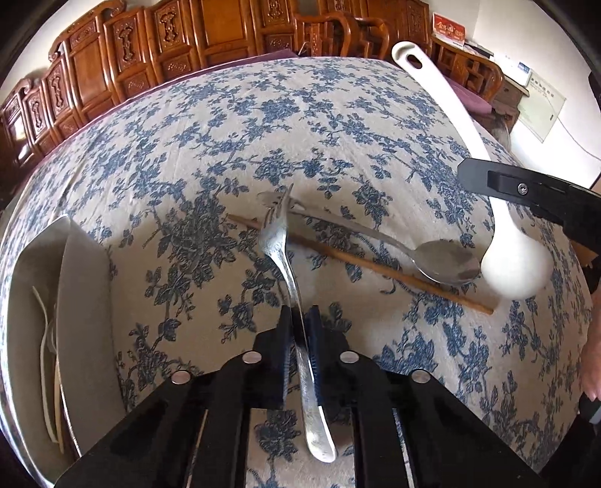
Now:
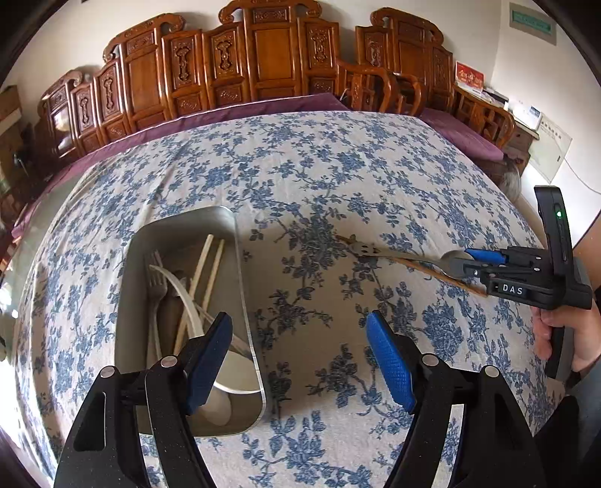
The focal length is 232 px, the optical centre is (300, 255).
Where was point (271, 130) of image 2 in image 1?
[192, 92]
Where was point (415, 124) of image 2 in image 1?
[382, 66]
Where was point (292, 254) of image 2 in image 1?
[159, 264]
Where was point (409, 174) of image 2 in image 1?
[366, 117]
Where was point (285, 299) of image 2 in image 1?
[145, 339]
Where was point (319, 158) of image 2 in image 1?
[235, 113]
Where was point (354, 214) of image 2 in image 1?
[262, 184]
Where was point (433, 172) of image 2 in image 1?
[403, 115]
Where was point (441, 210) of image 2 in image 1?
[416, 164]
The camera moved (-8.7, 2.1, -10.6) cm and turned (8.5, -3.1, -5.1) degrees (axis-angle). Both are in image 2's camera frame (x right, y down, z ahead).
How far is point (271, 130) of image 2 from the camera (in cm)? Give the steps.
In image 1: (192, 92)
Lens distortion: too large to triangulate
Estimated depth ≈ 46.0 cm
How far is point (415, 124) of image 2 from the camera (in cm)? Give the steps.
In image 1: (382, 66)
Lens distortion: too large to triangulate
Estimated depth ≈ 53.8 cm
